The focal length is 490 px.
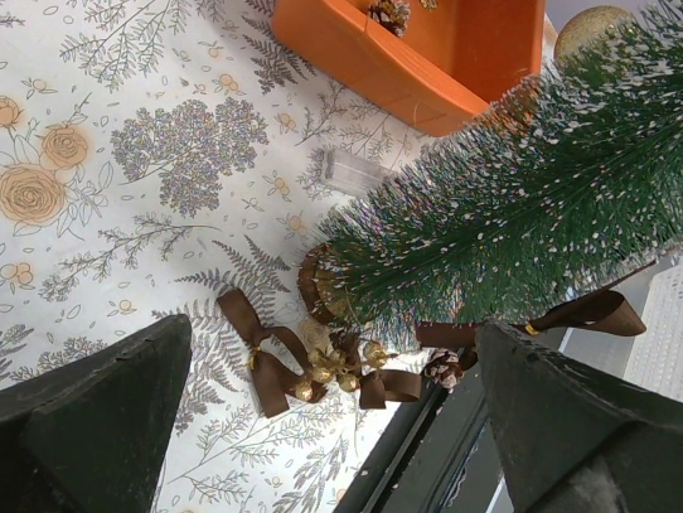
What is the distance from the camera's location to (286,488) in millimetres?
386

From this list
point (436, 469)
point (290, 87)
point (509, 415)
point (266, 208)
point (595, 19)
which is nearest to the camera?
point (509, 415)

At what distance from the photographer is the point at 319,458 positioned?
1.334ft

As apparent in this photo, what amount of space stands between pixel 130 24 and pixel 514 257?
0.332m

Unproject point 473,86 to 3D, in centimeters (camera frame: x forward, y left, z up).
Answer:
(54.5, -14.5, 18.7)

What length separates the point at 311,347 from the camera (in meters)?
0.419

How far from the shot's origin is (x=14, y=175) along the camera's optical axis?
31.1 centimetres

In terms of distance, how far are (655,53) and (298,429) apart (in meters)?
0.348

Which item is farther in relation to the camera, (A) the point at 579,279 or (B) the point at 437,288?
(B) the point at 437,288

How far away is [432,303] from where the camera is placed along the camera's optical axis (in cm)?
27.5

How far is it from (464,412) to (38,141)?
45.2 cm

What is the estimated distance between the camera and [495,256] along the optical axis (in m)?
0.224

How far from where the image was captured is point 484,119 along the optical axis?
224mm

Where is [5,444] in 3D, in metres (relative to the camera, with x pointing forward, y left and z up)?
(0.066, 0.046, -0.026)

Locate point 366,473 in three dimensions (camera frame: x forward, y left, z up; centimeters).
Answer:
(43.4, -2.2, -19.4)

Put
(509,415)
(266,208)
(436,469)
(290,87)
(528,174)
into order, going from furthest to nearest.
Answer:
(436,469) > (290,87) > (266,208) > (528,174) > (509,415)

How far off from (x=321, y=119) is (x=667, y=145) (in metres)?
0.345

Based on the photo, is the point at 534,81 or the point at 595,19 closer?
the point at 534,81

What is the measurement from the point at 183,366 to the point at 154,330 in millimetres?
20

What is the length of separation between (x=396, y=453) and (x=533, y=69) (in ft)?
1.309

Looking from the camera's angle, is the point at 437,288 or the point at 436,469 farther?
the point at 436,469

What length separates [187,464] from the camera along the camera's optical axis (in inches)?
13.56

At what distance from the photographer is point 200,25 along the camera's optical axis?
405 millimetres
